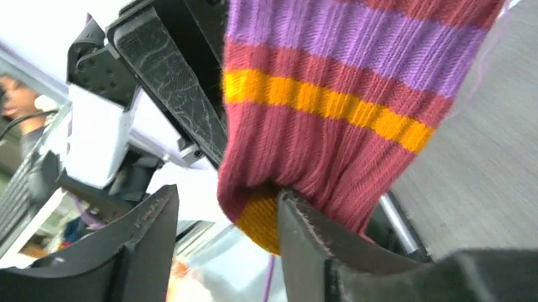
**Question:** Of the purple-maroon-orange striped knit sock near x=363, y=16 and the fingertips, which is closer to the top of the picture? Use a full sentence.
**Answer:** The purple-maroon-orange striped knit sock near x=363, y=16 is nearer the top of the picture than the fingertips.

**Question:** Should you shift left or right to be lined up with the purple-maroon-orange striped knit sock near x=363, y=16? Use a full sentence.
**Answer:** The purple-maroon-orange striped knit sock near x=363, y=16 is positioned to the gripper's right.

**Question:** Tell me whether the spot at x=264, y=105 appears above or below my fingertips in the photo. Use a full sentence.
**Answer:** The spot at x=264, y=105 appears above the fingertips in the photo.

